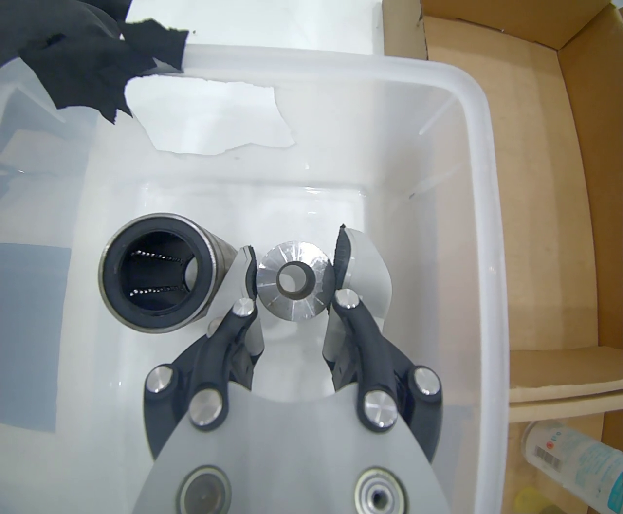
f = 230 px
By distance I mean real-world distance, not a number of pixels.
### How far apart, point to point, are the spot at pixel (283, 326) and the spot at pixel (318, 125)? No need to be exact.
About 130 mm

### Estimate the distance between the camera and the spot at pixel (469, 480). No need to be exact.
About 73 mm

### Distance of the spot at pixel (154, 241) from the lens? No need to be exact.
About 109 mm

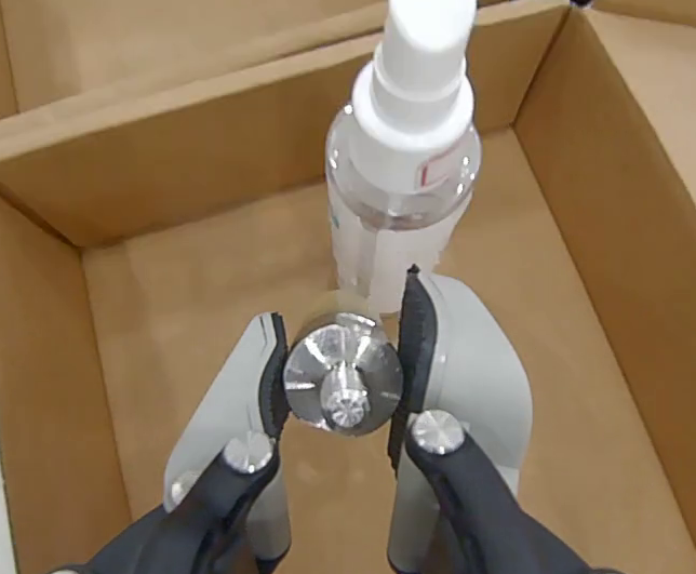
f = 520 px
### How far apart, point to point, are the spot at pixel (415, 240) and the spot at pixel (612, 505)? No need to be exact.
About 140 mm

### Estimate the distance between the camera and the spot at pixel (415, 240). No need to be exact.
About 143 mm

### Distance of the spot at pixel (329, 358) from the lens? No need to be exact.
About 111 mm

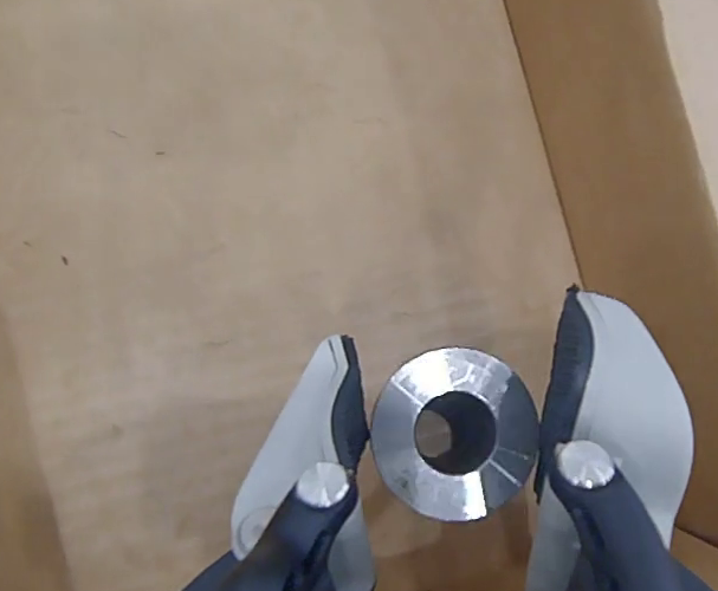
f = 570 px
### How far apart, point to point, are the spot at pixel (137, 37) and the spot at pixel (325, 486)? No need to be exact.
About 166 mm

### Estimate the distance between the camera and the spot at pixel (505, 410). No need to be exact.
About 116 mm

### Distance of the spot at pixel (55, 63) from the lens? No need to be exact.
About 196 mm

